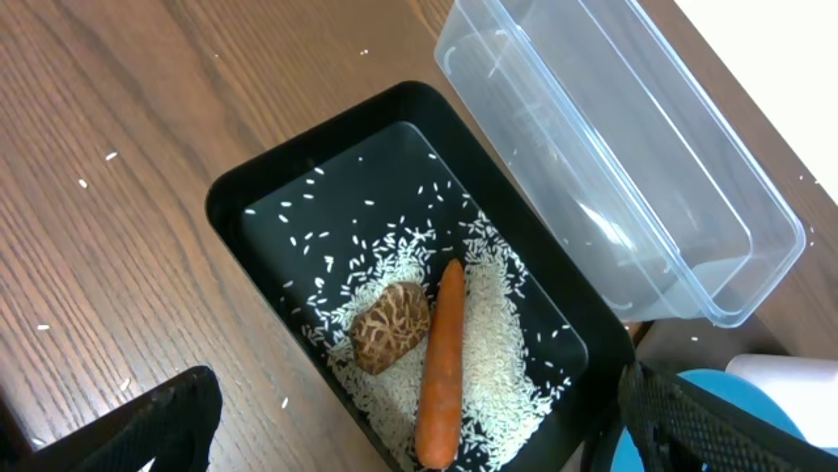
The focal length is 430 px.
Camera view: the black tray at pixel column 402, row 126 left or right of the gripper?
Should be left.
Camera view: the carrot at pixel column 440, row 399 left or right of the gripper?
Should be right.
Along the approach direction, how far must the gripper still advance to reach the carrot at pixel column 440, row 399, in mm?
It's 124 mm.
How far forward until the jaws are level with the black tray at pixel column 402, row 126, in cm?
28.1 cm.
